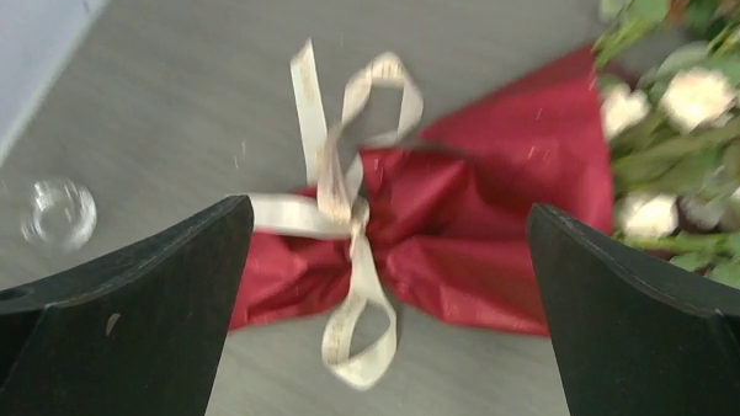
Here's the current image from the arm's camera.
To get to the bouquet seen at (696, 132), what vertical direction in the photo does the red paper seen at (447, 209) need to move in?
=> up
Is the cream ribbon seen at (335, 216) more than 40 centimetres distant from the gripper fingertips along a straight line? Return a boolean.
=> False
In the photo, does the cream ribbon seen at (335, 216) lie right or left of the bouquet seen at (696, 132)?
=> left
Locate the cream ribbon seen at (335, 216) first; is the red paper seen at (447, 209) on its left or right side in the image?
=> right
